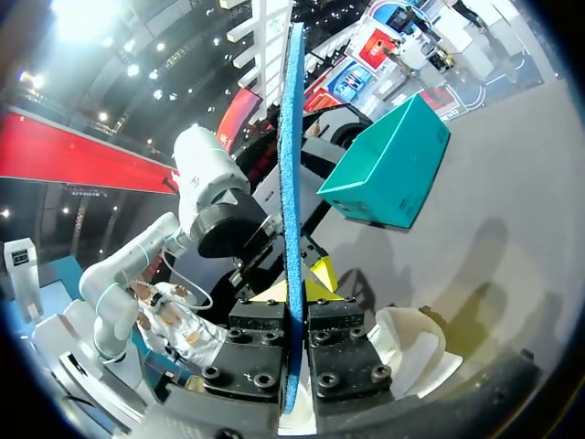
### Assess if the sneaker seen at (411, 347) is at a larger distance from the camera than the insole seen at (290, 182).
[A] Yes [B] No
A

